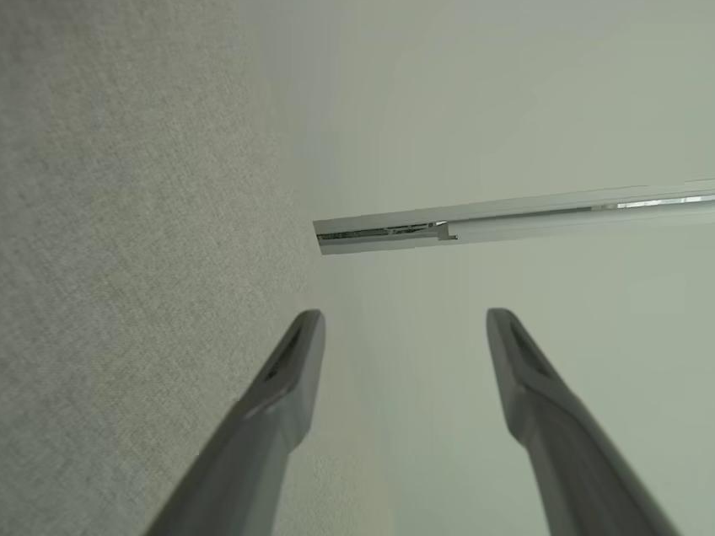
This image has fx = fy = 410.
Please tell me whether the surface at (255, 296) or the wall @ (633, 96) is farther from the camera. -> The wall @ (633, 96).
Distance from camera to the surface at (137, 140): does it exceed 38 cm? -> No.
Let me know the depth of the surface at (649, 53). Roughly is fine. -> 54 cm.
The surface at (351, 510) — depth? Roughly is fine. -> 42 cm.
How far away does the surface at (705, 294) sit from the point where this was shot? Roughly is fine. -> 68 cm.
Depth of the surface at (148, 67) from the viewer? Roughly is fine. -> 19 cm.
Give me the range from the camera to the surface at (276, 447). Roughly is fine. -> 8 cm.
What's the length of the vector from the wall @ (633, 96) to the surface at (137, 140)? Roughly is fine. -> 67 cm.
